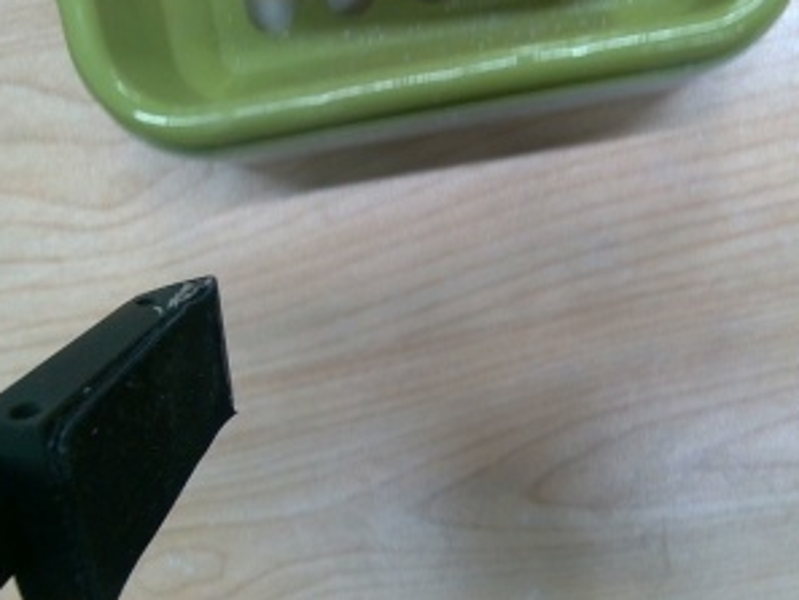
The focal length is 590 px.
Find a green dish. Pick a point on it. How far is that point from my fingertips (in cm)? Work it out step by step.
Where the fingertips would meet: pixel (507, 298), depth ~ 11.2 cm
Green dish: pixel (423, 92), depth ~ 10.6 cm
Ahead = object depth - fingertip depth = 10.6 - 11.2 = -0.6 cm
Right of the fingertips ~ -1.6 cm
Down from the fingertips ~ -3.7 cm
Total distance = sqrt(ahead**2 + right**2 + down**2) = sqrt((-0.6)**2 + (-1.6)**2 + (-3.7)**2) = 4.1 cm
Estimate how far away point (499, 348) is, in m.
0.144
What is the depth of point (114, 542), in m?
0.062
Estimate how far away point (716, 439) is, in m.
0.144
